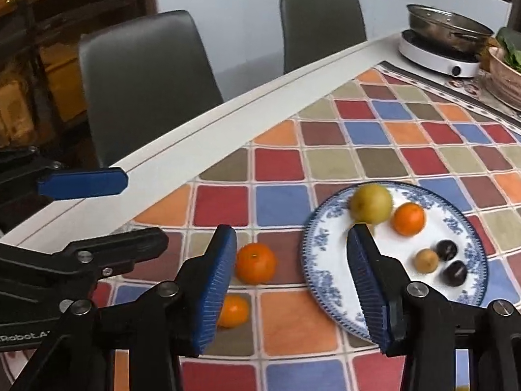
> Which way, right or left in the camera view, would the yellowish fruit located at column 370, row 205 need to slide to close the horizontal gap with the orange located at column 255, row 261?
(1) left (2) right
1
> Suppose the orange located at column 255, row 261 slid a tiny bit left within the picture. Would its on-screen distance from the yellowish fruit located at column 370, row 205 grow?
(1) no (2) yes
2
